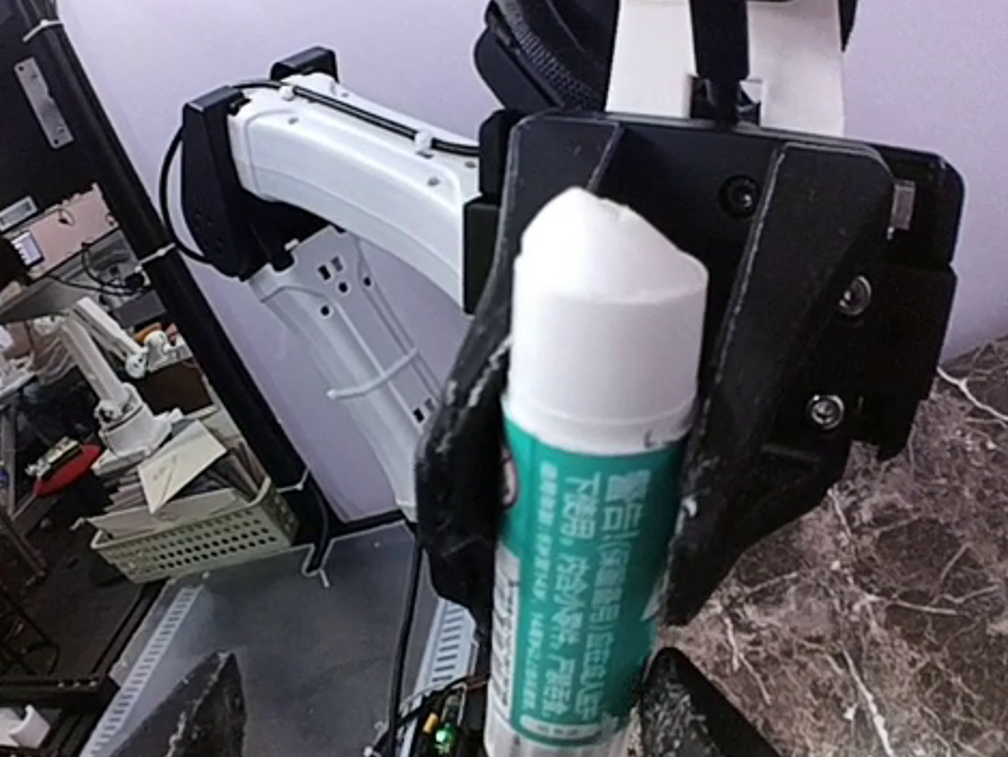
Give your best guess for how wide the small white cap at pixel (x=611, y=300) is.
2.0 centimetres
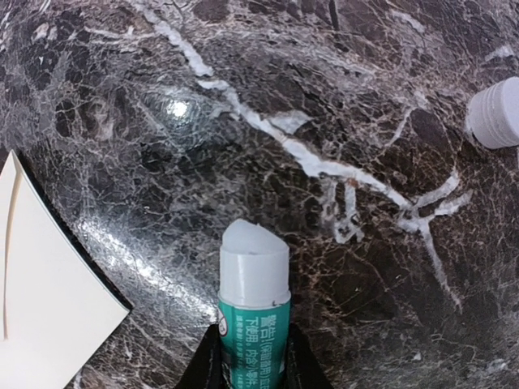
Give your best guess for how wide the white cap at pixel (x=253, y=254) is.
2.0 centimetres
